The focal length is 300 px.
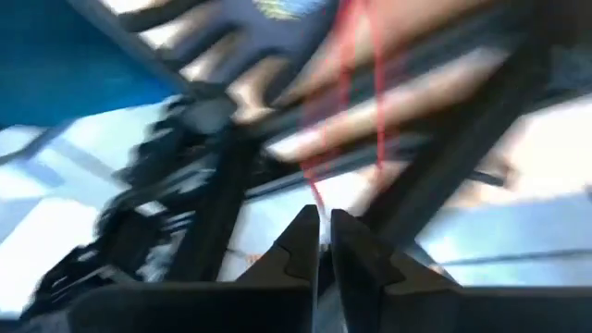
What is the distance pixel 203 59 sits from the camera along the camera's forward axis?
19.7cm

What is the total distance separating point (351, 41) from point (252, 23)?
57 millimetres

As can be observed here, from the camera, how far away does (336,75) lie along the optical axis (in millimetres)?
190

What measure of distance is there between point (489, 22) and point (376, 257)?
0.138 meters

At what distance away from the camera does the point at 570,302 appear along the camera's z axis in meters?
0.036

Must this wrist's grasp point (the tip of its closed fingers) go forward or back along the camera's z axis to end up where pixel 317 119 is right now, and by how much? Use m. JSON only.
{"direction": "forward", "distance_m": 0.104}

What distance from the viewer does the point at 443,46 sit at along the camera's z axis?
15.6 cm

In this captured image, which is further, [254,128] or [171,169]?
[171,169]

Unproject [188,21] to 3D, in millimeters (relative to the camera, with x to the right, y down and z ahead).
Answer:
(-66, -88, 179)

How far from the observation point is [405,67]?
0.172m

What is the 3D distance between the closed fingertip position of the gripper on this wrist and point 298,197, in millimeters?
195

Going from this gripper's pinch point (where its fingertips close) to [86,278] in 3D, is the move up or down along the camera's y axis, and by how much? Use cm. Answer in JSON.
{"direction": "down", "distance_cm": 10.9}

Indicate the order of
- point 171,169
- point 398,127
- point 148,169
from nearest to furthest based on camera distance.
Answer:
1. point 398,127
2. point 171,169
3. point 148,169

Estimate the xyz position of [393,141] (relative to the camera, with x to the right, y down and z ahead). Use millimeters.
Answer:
(68, -19, 212)

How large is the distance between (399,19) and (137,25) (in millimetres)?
160

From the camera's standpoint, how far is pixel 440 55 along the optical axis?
16.0 centimetres

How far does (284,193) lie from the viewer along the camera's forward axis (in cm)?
30.2

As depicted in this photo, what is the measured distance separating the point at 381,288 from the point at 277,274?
2.1 centimetres

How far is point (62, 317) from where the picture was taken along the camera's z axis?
0.295 meters

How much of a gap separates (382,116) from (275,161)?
108 mm

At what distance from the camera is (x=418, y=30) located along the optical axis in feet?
0.513

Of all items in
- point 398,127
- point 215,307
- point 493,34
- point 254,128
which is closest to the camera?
point 215,307

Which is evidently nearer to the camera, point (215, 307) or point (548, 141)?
point (215, 307)

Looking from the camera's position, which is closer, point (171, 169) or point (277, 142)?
point (277, 142)

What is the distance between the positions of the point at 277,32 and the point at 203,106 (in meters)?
0.089

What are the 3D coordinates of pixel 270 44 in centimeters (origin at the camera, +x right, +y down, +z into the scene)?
(-1.6, -7.4, 18.0)

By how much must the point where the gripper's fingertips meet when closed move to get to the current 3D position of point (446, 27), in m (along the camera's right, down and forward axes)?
(0.066, -0.091, 0.043)
